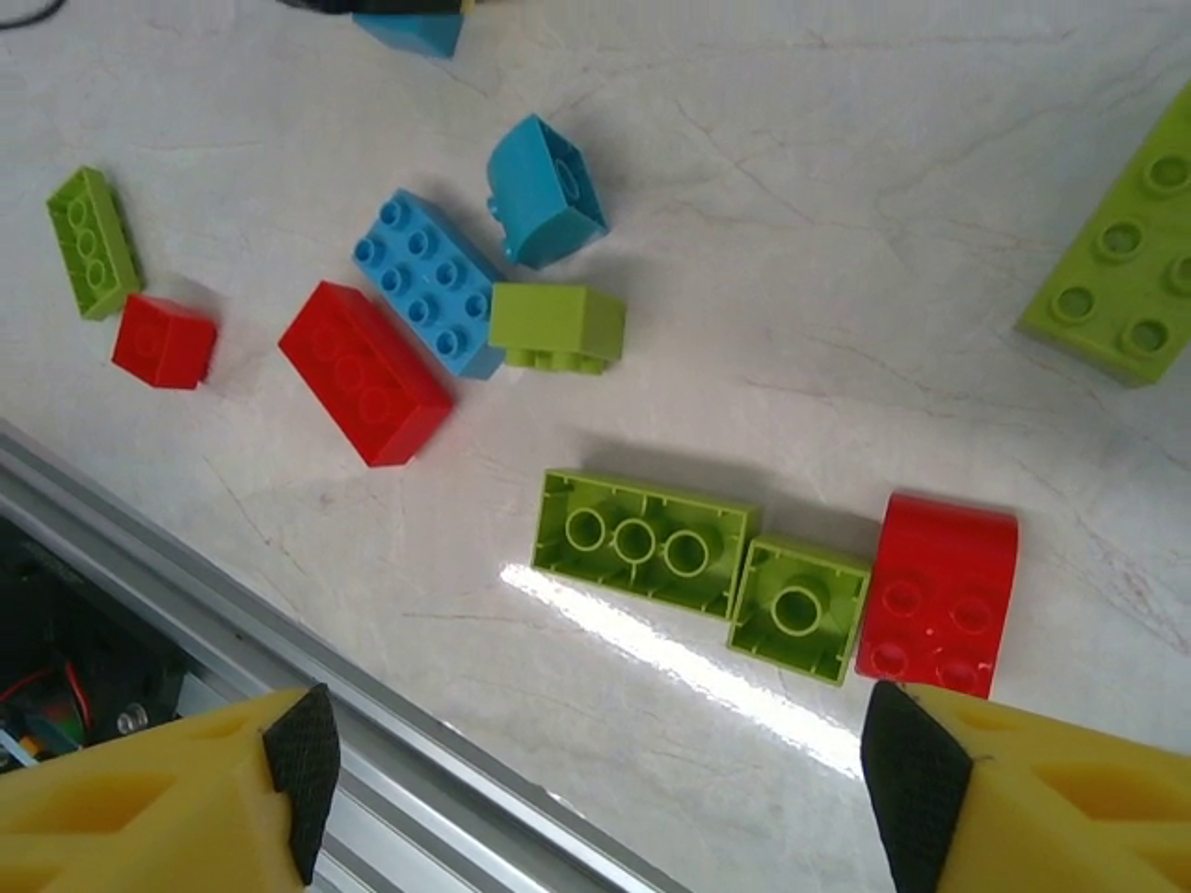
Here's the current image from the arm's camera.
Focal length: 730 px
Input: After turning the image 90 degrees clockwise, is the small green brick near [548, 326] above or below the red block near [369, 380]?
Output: below
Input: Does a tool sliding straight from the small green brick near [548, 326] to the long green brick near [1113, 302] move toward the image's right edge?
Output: yes
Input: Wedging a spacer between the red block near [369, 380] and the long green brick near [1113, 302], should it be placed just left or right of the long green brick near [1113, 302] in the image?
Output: left
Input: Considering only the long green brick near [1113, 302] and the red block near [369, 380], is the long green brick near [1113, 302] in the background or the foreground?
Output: the foreground
